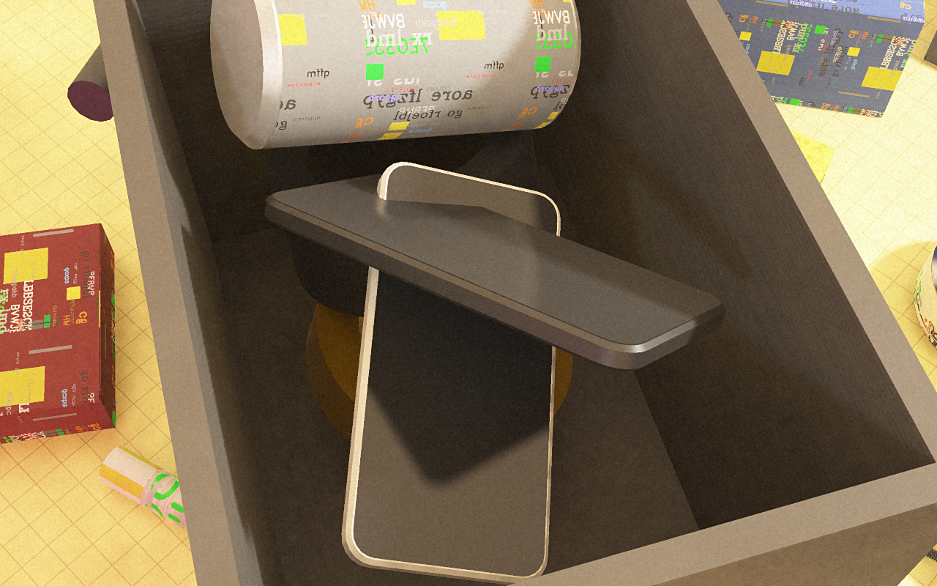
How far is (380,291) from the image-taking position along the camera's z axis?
0.40 metres

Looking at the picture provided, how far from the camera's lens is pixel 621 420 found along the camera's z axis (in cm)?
56.1

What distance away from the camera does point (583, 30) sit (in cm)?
52.3

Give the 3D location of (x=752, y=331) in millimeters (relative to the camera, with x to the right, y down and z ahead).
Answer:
(98, 13, 416)

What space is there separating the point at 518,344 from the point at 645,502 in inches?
6.26

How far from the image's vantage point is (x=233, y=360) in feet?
1.76

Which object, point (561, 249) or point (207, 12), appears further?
point (207, 12)

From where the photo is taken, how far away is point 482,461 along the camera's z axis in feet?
1.29

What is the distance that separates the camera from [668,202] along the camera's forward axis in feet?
1.54

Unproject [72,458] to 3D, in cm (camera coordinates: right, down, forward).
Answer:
(-18.2, 7.6, 55.3)

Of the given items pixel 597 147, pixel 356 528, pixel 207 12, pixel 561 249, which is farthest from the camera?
pixel 597 147

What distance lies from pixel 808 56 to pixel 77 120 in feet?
1.29

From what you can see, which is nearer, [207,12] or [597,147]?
[207,12]

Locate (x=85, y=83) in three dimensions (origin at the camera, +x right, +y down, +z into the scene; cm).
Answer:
(-16.2, -8.8, 50.9)

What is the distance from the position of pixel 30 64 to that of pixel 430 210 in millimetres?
370

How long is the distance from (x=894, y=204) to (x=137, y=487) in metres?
0.40

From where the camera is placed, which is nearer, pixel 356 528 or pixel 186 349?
pixel 186 349

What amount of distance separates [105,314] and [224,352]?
11.7 cm

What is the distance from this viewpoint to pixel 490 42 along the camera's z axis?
42.1 centimetres

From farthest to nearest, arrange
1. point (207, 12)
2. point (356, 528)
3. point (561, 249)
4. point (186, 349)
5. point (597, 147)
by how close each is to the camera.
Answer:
point (597, 147) > point (207, 12) > point (561, 249) > point (356, 528) > point (186, 349)

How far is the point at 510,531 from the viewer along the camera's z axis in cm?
38.9

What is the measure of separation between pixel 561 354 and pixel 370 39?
0.574 ft

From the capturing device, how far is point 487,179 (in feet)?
1.48
